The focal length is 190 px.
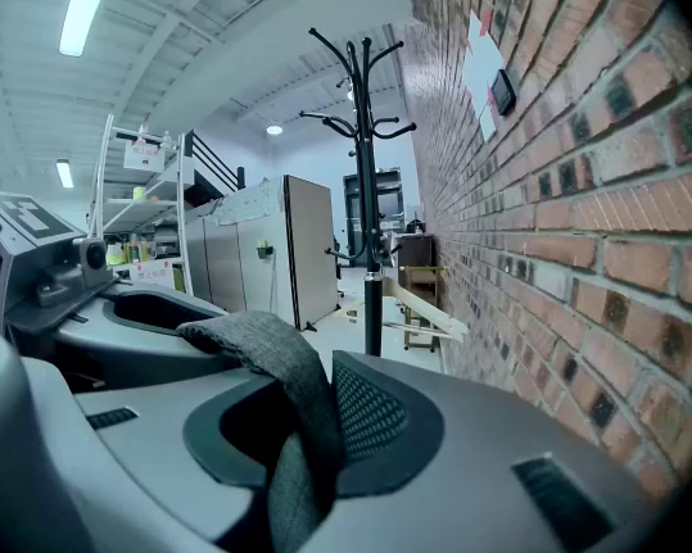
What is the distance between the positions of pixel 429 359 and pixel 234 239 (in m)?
2.645

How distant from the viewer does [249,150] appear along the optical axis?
4506 millimetres

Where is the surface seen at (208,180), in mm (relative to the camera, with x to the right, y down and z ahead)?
(-3082, -2159, 3428)

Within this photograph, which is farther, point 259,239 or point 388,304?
point 388,304

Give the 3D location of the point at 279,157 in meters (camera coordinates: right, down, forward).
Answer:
(-2.115, -3.876, 5.371)

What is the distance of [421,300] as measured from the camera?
53.7cm

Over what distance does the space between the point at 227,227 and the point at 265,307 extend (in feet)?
3.981

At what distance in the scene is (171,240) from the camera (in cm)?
307.5

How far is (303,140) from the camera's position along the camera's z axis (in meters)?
5.017

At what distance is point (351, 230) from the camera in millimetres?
5479

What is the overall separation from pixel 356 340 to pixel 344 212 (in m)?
4.163

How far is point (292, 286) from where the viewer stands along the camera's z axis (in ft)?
6.876

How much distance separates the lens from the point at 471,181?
71.6cm

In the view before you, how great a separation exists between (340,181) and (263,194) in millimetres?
3655

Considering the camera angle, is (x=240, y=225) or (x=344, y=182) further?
(x=344, y=182)

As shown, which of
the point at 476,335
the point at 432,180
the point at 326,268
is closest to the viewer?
the point at 476,335

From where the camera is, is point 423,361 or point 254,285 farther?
point 254,285

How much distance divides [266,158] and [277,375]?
6.739 m

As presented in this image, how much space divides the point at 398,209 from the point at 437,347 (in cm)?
408.4

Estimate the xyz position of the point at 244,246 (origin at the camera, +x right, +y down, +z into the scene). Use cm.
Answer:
(-129.1, -36.7, 225.1)

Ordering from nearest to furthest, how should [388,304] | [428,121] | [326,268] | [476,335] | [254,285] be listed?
[476,335] < [428,121] < [254,285] < [326,268] < [388,304]

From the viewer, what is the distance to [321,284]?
252.8cm

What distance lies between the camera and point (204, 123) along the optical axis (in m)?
3.152
